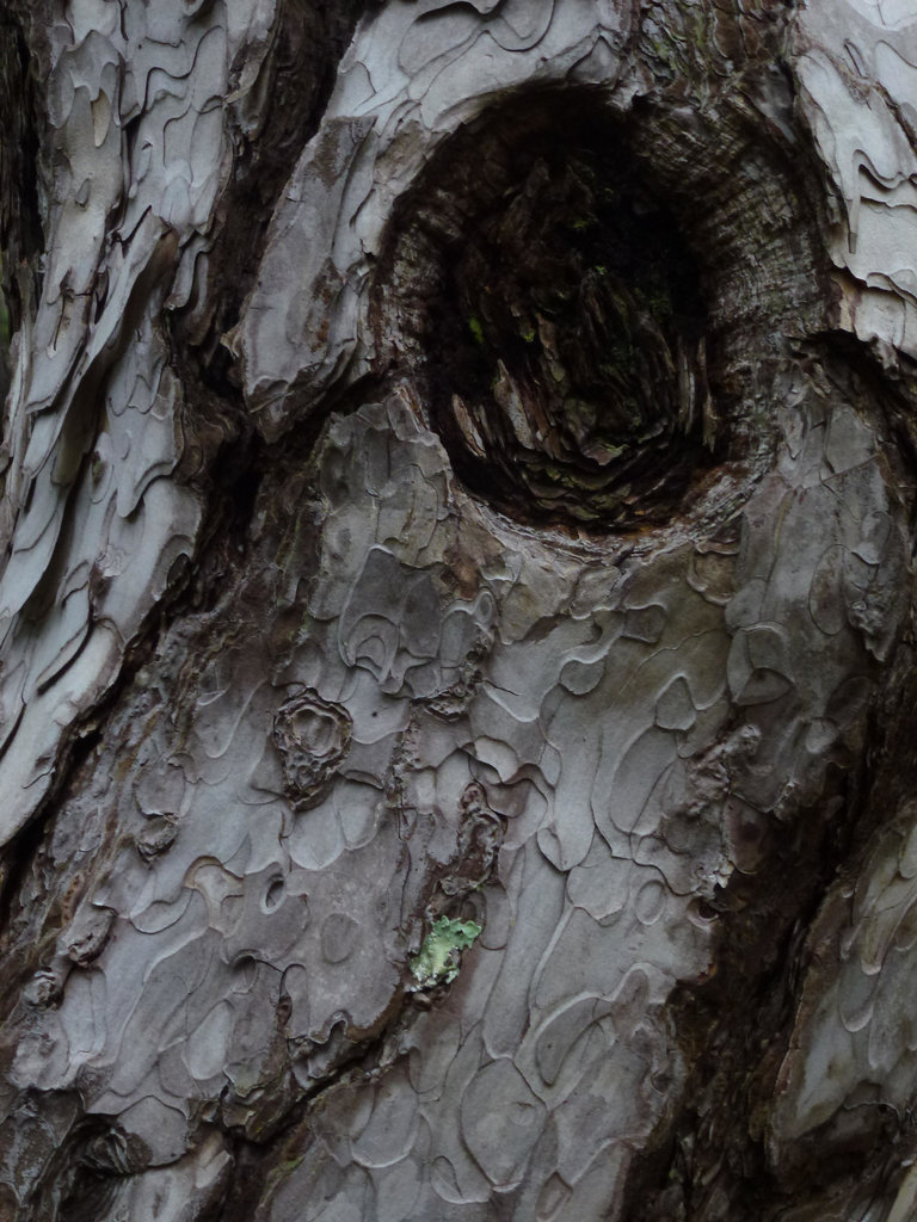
Could you tell me the width of the small circular bark knot at (309, 744)?
[A] 0.015 meters [B] 0.027 meters [C] 0.049 meters [D] 0.089 meters
Answer: [B] 0.027 meters
real length of the shadowed recess?
[A] 0.092 meters [B] 0.159 meters
Answer: [B] 0.159 meters
What is the longest dimension of the green lichen patch (meters)?
Answer: 0.029 meters
How wide does the shadowed recess measure?
[A] 0.664 meters [B] 0.194 meters [C] 0.105 meters [D] 0.359 meters
Answer: [C] 0.105 meters
How far is the small circular bark knot at (309, 744) from the green lichen patch at (443, 951)?
[A] 0.155 meters [B] 0.087 meters [C] 0.493 meters [D] 0.276 meters
Answer: [B] 0.087 meters
Please report the distance between the lens and the small circular bark knot at (309, 744).
[A] 0.269 meters [B] 1.253 meters [C] 0.124 meters [D] 0.580 meters
Answer: [D] 0.580 meters
